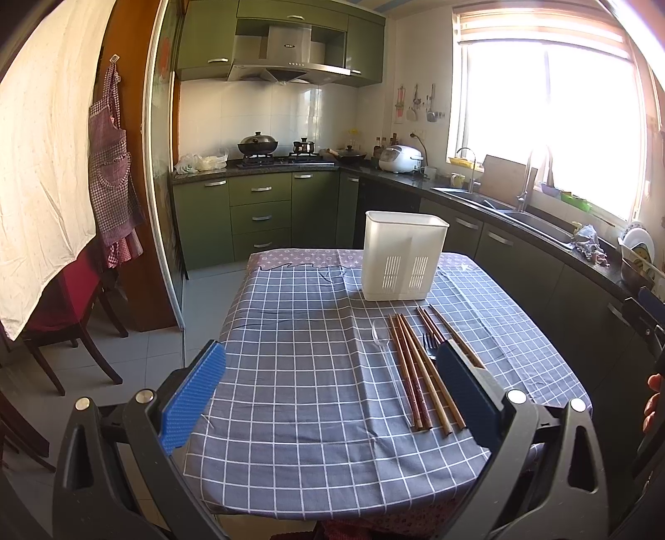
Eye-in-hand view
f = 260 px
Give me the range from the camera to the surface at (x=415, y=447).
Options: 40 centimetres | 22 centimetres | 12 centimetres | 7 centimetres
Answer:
22 centimetres
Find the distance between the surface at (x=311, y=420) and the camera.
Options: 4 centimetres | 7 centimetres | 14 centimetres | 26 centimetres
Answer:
26 centimetres
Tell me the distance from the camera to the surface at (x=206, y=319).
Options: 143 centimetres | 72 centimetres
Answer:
143 centimetres
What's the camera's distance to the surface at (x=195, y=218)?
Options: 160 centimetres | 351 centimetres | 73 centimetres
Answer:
160 centimetres
